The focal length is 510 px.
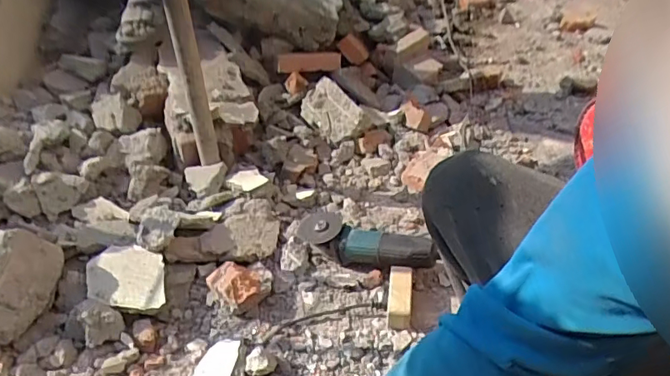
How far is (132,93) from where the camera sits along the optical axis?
1.257 m

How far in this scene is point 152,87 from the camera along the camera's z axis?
4.102 ft

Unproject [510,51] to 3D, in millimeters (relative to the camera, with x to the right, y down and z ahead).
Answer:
(596, -463, 1738)

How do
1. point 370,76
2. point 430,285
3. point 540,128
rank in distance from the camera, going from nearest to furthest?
point 430,285 → point 540,128 → point 370,76

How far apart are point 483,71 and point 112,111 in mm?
1080

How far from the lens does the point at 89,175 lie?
42.91 inches

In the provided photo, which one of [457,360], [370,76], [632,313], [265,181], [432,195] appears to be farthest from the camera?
[370,76]

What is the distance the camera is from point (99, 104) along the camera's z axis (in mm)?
1246

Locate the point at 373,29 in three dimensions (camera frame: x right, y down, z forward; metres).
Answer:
(0.126, -0.517, 1.668)

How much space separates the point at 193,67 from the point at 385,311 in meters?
0.589

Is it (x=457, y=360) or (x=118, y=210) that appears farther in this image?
(x=118, y=210)

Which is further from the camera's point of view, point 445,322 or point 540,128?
point 540,128

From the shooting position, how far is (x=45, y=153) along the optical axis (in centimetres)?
110.5

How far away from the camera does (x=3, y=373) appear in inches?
32.55

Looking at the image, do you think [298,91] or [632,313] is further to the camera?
[298,91]

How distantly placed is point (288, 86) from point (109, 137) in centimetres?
48.5

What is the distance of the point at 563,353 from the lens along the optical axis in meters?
0.371

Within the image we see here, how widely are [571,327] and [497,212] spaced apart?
0.528 feet

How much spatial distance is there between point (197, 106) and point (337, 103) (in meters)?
0.398

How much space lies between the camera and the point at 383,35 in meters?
1.633

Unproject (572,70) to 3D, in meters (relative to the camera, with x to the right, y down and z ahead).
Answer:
(0.735, -0.364, 1.581)

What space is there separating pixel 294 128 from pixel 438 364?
37.06 inches

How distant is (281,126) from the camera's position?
1336 millimetres
